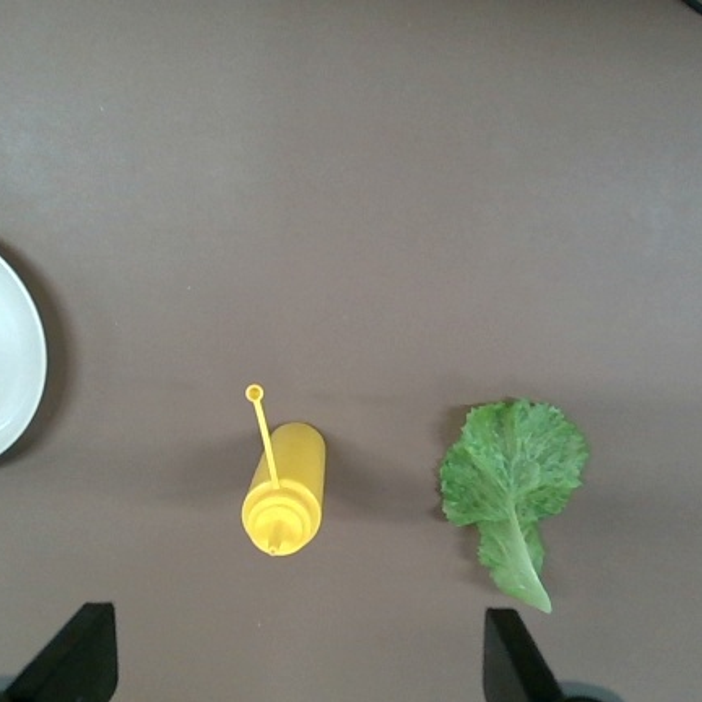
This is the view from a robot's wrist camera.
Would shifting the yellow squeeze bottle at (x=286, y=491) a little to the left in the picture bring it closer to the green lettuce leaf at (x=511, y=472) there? No.
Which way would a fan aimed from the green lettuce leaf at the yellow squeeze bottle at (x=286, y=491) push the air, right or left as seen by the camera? Left.
